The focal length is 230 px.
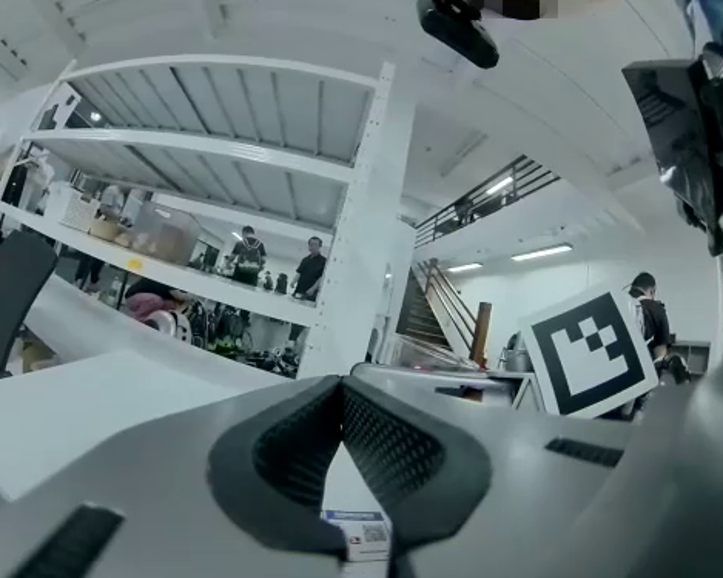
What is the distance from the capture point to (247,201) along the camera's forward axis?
1032mm

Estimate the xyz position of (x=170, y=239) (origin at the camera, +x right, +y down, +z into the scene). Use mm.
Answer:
(-824, -199, 800)

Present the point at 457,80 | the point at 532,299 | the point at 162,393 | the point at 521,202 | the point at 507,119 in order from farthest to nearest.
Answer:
1. the point at 532,299
2. the point at 521,202
3. the point at 507,119
4. the point at 457,80
5. the point at 162,393

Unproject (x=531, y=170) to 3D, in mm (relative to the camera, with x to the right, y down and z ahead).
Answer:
(2708, -1778, 2987)

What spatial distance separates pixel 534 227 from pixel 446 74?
300.8 cm

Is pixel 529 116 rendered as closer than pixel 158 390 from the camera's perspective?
No

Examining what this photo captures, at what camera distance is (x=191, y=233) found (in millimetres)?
946

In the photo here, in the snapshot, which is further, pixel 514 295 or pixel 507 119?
pixel 514 295

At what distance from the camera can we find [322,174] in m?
0.608

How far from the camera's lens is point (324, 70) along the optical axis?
24.40 inches

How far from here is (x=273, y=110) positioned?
2.804 ft

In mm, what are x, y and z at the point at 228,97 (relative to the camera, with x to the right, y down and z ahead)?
(-606, -888, 769)

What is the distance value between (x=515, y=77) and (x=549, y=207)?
2.157 meters

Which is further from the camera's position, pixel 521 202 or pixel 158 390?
pixel 521 202

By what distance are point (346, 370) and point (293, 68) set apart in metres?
1.254

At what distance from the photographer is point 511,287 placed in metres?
4.162

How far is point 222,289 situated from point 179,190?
3.232ft

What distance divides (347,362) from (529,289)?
413.6 cm

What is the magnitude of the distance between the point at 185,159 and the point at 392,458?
105.5 centimetres

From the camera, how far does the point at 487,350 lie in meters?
4.319

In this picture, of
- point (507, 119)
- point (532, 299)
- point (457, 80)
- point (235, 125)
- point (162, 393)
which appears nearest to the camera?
point (162, 393)

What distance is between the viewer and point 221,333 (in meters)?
1.953

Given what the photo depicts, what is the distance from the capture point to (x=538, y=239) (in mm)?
3531
